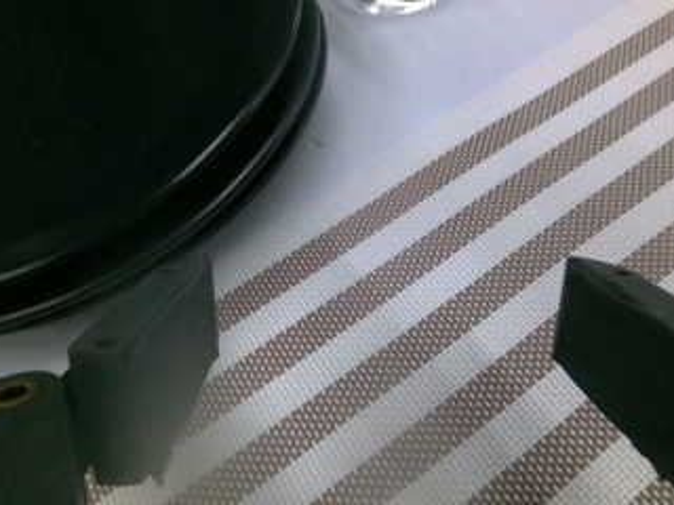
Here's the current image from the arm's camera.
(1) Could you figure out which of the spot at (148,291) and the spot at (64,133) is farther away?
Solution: the spot at (64,133)
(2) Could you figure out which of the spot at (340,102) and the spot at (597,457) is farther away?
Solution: the spot at (340,102)
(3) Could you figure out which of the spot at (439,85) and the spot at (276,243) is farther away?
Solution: the spot at (439,85)
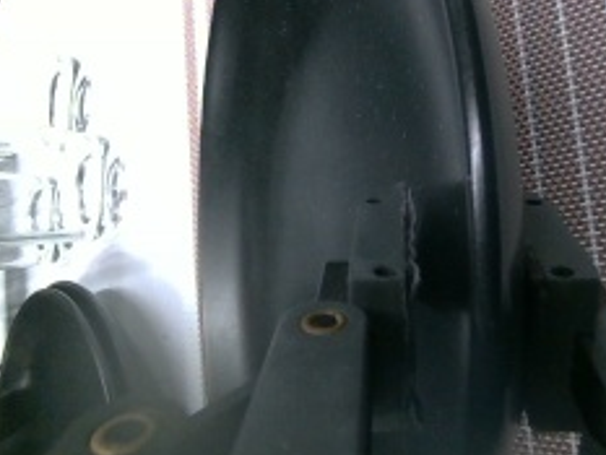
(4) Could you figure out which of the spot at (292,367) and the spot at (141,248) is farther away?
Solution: the spot at (141,248)
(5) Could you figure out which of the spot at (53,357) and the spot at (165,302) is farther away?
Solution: the spot at (53,357)
